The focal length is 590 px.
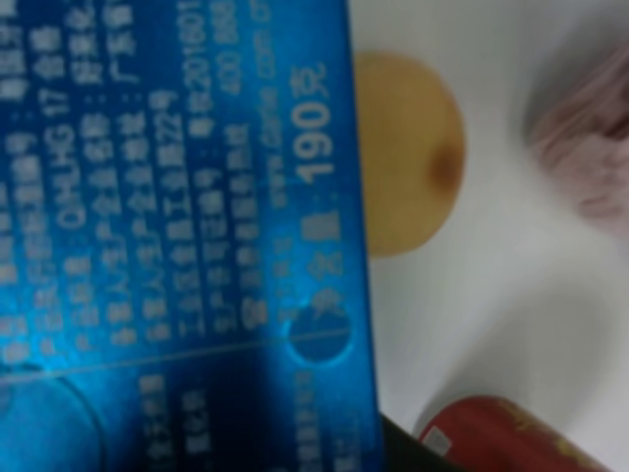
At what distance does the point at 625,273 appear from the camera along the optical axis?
0.240m

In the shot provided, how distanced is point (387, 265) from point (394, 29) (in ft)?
0.266

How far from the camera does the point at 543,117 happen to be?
0.216 m

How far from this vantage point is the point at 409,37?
7.85 inches

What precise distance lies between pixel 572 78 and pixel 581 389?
126 mm

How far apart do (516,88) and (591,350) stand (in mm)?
112

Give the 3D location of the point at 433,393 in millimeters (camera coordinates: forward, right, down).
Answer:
(233, 48, 60)

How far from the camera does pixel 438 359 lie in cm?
23.0

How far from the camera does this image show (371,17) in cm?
19.6

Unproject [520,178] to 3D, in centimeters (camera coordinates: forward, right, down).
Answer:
(22.2, 7.8, -2.3)

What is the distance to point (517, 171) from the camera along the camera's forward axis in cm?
22.1

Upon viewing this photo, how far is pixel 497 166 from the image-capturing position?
0.218 meters

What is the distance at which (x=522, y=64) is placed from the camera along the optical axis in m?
0.212

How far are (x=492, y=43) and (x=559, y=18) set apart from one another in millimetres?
27

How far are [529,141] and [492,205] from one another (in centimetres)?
2.7

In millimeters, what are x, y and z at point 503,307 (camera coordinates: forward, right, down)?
(231, 75, 26)

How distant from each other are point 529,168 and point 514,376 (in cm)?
8.3

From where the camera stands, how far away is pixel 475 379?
0.771 feet
